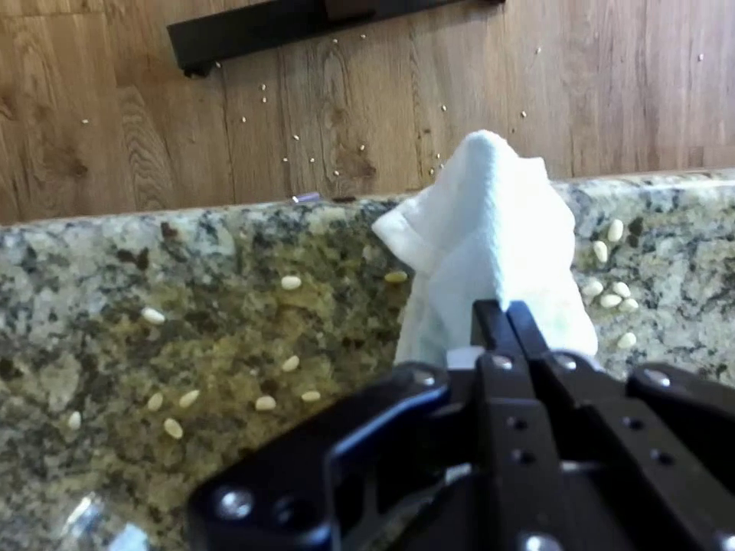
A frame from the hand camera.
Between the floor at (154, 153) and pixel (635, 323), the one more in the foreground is pixel (635, 323).
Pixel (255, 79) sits 108 centimeters from the camera.
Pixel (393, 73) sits 107 centimeters from the camera.
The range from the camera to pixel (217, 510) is 8 centimeters.
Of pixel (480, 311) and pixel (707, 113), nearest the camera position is pixel (480, 311).
